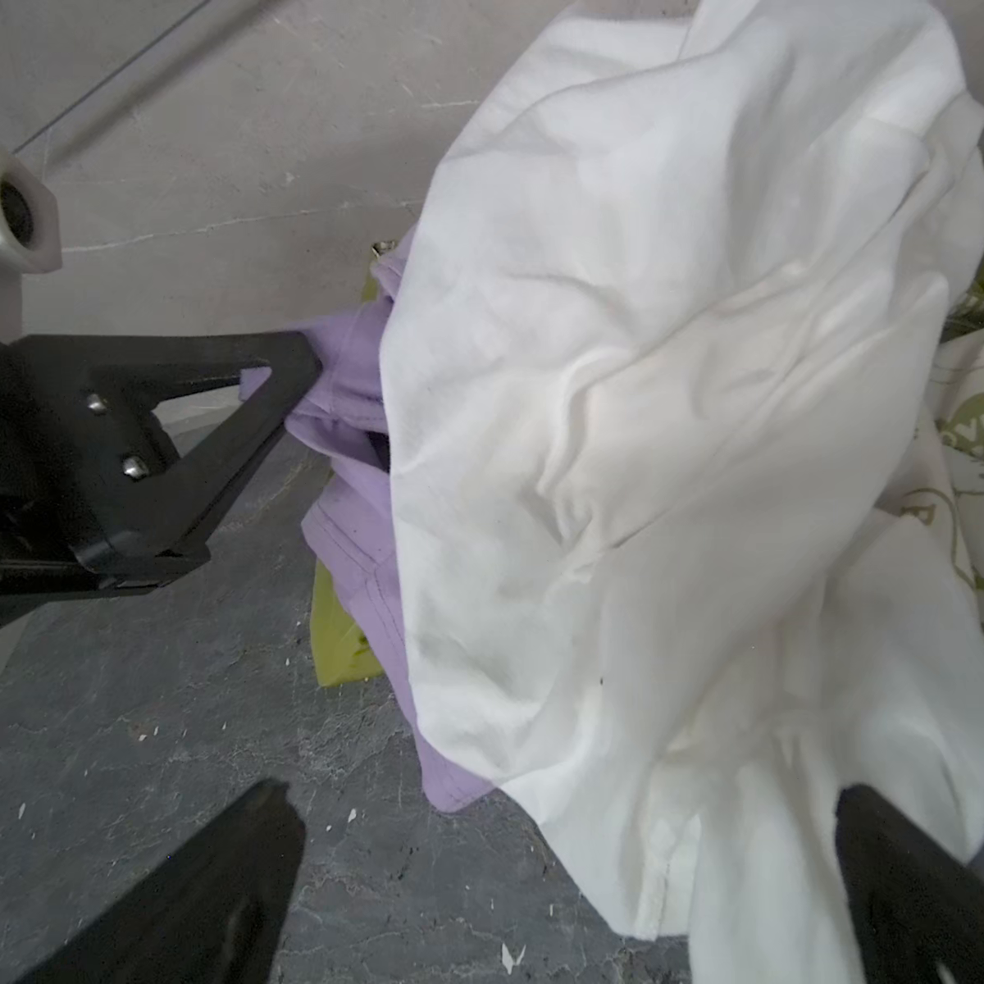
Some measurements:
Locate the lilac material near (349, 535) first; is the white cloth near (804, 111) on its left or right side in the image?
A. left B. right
B.
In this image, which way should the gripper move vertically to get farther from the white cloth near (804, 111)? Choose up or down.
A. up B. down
B.
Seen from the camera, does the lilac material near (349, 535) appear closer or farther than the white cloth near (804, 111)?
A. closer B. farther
B.
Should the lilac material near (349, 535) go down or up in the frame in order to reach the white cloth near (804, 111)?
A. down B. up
B.
